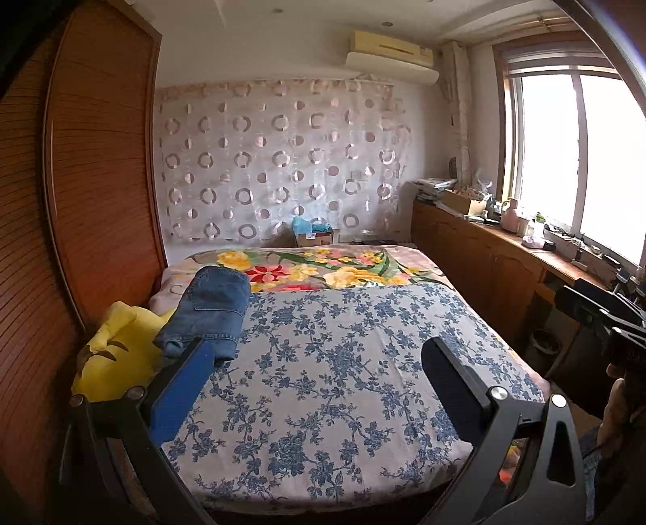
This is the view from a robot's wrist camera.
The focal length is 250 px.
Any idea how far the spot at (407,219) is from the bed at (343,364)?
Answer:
222 cm
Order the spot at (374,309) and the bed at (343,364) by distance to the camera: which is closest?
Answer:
the bed at (343,364)
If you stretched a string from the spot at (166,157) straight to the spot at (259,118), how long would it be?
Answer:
89 cm
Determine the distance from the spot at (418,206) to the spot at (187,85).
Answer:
244 cm
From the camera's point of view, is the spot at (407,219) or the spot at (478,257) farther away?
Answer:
the spot at (407,219)
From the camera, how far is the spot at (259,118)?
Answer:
178 cm
